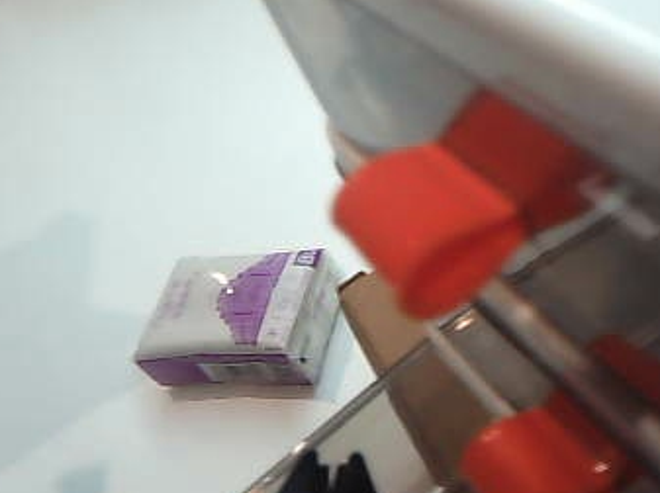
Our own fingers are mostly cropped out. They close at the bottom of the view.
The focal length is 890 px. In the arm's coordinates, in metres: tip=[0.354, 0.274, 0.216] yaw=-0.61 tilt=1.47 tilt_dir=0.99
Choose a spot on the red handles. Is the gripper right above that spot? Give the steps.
Red handles: at (427, 225)
Where the gripper would land: below the image
Gap right in the image ≈ 0.018 m
Gap up in the image ≈ 0.007 m
Image right, in the arm's axes = (cos(yaw), sin(yaw)) = (cos(-0.61), sin(-0.61)) = (0.820, -0.573)
Image up, in the arm's axes = (-sin(yaw), cos(yaw)) = (0.573, 0.820)
Move = gap right · image right + gap up · image up = 0.018 · (0.820, -0.573) + 0.007 · (0.573, 0.820) = (0.019, -0.005) m
Target = tip + move = (0.354, 0.274) + (0.019, -0.005) = (0.373, 0.269) m
Distance to move = √(0.019² + (-0.005)²) = 0.01965 m
Lined up (within 0.02 m)? 0.01965 < 0.02, so yes
